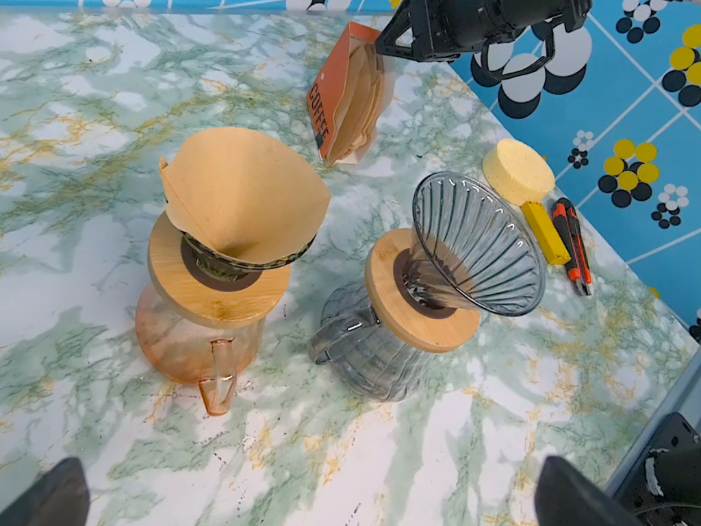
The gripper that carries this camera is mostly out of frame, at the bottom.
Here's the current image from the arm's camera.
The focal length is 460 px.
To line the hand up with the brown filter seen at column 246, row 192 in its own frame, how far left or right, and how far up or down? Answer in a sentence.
Shift 3.9 cm to the left and 4.1 cm down.
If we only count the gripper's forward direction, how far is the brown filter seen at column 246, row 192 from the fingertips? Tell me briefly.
Roughly 22.9 cm ahead of the tips.
